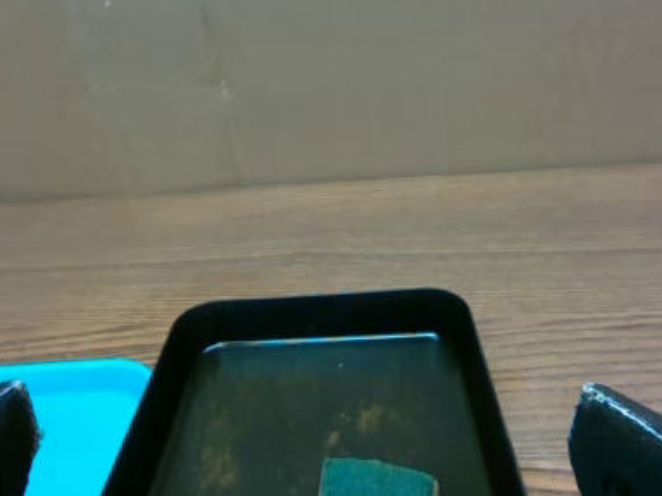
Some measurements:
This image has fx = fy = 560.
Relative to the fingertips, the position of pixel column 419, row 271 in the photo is higher.
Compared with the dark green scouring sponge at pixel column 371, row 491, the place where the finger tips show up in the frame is higher.
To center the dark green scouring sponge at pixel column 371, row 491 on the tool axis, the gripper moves 0.031 m right and 0.147 m down.
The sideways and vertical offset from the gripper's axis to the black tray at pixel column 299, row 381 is 0.002 m left and 0.175 m down.
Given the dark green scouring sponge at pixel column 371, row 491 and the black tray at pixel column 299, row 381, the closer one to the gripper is the dark green scouring sponge.
